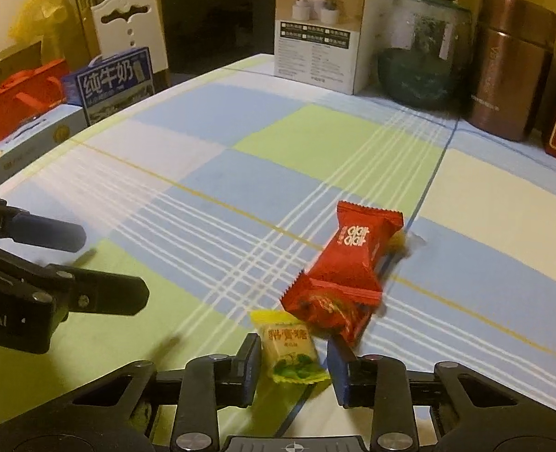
Judging by eye, the point at 504,205 is 0.262m from the camera.
The range from the camera to the point at 142,198 is 0.261m.
The straight-line distance between the point at 461,232 and the point at 142,198 is 0.249m.
The distance from the camera to the point at 461,232 comes out to 0.232m.
The z-distance from the camera to the point at 300,336 is 0.141m.
